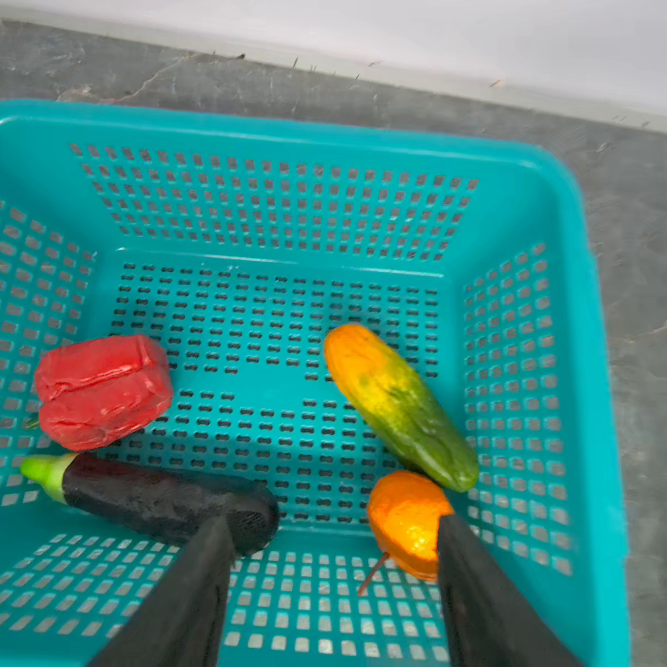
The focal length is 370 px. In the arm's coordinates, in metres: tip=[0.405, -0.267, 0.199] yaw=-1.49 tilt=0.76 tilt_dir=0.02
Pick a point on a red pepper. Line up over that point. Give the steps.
Red pepper: pixel (103, 392)
Where the gripper would land: (306, 483)
Offset right in the picture ~ -0.123 m
Offset up in the picture ~ 0.052 m
Picture right, in the arm's axes = (cos(yaw), sin(yaw)) = (cos(-1.49), sin(-1.49)) = (0.081, -0.997)
Picture up, in the arm's axes = (-sin(yaw), cos(yaw)) = (0.997, 0.081)
Move = offset right * picture right + offset up * picture up = -0.123 * (0.081, -0.997) + 0.052 * (0.997, 0.081) = (0.042, 0.127) m
Goal = tip + move = (0.405, -0.267) + (0.042, 0.127) = (0.447, -0.140) m
Distance to move = sqrt(0.042**2 + 0.127**2) = 0.134 m
Lined up to begin with (within 0.02 m)? 0.134 >= 0.02, so no
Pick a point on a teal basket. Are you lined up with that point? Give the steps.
Teal basket: pixel (276, 124)
Where the gripper would land: (306, 483)
Offset right in the picture ~ -0.022 m
Offset up in the picture ~ 0.189 m
Picture right, in the arm's axes = (cos(yaw), sin(yaw)) = (cos(-1.49), sin(-1.49)) = (0.081, -0.997)
Picture up, in the arm's axes = (-sin(yaw), cos(yaw)) = (0.997, 0.081)
Move = offset right * picture right + offset up * picture up = -0.022 * (0.081, -0.997) + 0.189 * (0.997, 0.081) = (0.187, 0.037) m
Goal = tip + move = (0.405, -0.267) + (0.187, 0.037) = (0.592, -0.230) m
Distance to move = sqrt(0.187**2 + 0.037**2) = 0.191 m
Lined up (within 0.02 m)? 0.191 >= 0.02, so no
